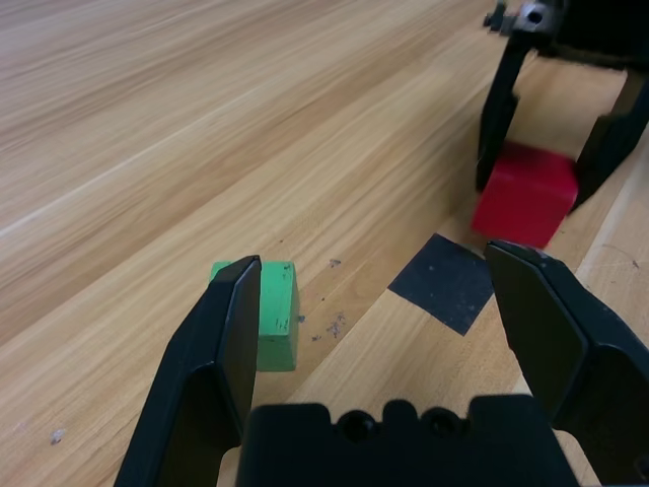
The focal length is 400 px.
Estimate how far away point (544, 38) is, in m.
0.17
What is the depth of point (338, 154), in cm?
30.6
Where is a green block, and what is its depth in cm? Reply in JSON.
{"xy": [278, 299], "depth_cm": 17.8}
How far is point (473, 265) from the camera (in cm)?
23.7
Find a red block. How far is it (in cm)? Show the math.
Position in the image: (528, 197)
Edges: (489, 181), (567, 212)
Size in pixels = √((567 − 489)² + (212 − 181)²) = 84 px
True size ≈ 4.0 cm
Depth = focal length × true size ÷ size in pixels = 400 × 4.0 ÷ 84 = 19.0 cm
